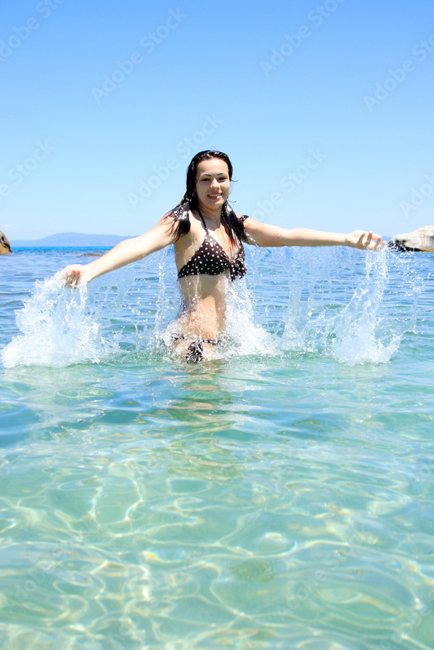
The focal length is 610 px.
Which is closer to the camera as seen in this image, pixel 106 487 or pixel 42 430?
pixel 106 487

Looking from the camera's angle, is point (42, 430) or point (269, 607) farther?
point (42, 430)

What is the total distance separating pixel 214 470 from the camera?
10.2 feet

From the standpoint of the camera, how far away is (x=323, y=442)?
3488 millimetres

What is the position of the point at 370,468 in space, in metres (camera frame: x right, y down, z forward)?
(0.78, 0.73, 3.12)

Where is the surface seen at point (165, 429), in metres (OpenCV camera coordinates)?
(-0.31, 0.64, 3.72)

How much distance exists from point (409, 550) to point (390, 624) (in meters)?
0.43

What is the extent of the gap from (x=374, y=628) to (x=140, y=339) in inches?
193

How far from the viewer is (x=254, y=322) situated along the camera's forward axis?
6.27 m

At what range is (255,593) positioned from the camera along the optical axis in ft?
7.12

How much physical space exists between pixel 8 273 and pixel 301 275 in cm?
1389

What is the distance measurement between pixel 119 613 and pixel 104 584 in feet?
0.51

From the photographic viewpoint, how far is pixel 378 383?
4.85 meters

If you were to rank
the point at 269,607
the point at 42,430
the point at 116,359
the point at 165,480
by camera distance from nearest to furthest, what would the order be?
the point at 269,607, the point at 165,480, the point at 42,430, the point at 116,359

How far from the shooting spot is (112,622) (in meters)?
2.05

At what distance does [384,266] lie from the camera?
5.39m

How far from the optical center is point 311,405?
423cm

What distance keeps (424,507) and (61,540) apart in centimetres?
158

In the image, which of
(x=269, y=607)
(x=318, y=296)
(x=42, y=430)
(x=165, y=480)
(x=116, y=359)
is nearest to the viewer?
(x=269, y=607)

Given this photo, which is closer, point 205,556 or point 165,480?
point 205,556

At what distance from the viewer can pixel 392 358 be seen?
5.76 meters

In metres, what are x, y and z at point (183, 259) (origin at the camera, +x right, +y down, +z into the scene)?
(-0.29, -0.57, 5.30)

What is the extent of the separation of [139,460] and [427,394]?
7.68 ft
